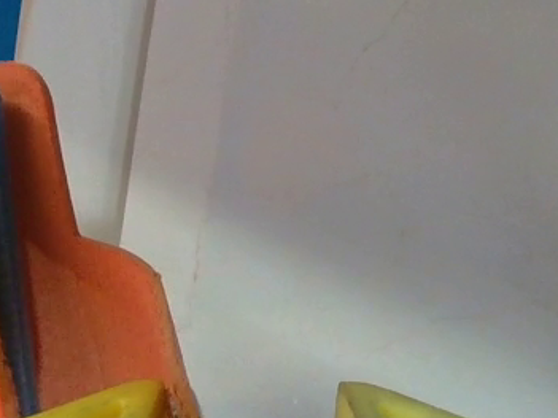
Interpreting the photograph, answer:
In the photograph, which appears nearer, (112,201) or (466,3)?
(466,3)

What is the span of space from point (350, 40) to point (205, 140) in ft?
0.63

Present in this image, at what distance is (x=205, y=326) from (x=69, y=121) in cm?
31.8

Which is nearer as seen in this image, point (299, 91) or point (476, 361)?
point (476, 361)

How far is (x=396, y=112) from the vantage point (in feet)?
1.05

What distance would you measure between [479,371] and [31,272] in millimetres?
212

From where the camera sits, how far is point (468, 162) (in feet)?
0.92

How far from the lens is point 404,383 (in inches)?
11.89

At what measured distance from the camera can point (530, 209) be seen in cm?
25.1

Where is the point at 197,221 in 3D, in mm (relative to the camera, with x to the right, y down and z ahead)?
(-67, 10, 515)

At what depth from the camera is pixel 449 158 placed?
0.29 m

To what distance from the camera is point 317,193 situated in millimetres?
375

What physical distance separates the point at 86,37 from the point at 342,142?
42.4 cm

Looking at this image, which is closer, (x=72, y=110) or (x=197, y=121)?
(x=197, y=121)

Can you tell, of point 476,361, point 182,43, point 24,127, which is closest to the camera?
point 24,127

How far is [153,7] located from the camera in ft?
2.16

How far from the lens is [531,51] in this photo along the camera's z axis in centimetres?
25.5

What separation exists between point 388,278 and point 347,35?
0.14 meters

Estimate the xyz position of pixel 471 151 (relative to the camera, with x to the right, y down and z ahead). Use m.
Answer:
(0.084, -0.025, 0.278)

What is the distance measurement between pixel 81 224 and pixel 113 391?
2.141ft

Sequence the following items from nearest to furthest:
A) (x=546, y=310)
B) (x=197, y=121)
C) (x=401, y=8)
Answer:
(x=546, y=310) → (x=401, y=8) → (x=197, y=121)

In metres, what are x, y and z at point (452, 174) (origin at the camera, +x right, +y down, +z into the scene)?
(0.078, -0.016, 0.286)

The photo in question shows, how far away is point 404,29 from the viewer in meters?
0.32
